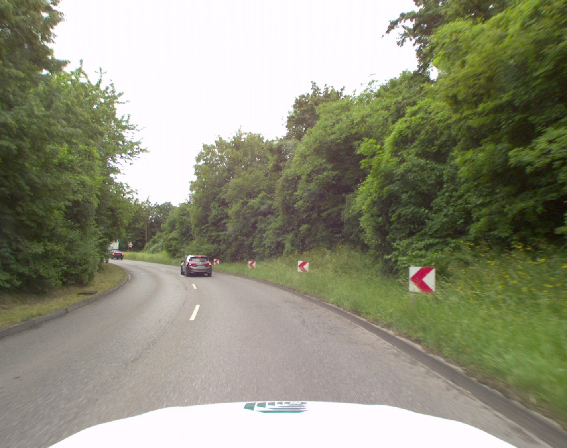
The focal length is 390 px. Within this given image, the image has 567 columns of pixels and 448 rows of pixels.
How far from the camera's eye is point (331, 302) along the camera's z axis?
11.1 meters

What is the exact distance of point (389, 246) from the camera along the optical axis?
14.2 metres

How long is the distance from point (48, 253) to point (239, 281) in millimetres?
11459

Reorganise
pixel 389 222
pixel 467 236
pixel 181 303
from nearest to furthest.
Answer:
pixel 467 236, pixel 181 303, pixel 389 222

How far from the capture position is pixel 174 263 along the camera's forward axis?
4704 centimetres

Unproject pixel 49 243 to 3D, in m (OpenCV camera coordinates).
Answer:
(-7.58, 0.62, 12.19)

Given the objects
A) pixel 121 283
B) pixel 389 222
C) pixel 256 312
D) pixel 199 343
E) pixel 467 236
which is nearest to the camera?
pixel 199 343

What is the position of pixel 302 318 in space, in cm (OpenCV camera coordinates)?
(44, 229, 934)

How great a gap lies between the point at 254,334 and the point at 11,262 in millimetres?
7806

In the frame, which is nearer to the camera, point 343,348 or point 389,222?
point 343,348

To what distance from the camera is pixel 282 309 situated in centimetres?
1101

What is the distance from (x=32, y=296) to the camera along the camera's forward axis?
1199cm

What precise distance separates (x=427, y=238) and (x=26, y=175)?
39.5ft

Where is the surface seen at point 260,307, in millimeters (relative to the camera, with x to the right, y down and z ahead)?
(-681, 2455, 11218)

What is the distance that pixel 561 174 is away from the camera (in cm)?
756

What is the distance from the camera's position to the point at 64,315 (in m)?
10.1

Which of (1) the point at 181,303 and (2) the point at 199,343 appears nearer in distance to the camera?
(2) the point at 199,343

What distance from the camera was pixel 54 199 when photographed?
1191 cm

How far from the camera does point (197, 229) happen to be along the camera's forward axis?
47.1 metres

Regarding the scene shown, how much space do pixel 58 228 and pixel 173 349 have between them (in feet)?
30.8

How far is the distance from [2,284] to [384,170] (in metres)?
12.1

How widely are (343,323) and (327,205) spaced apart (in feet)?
52.1
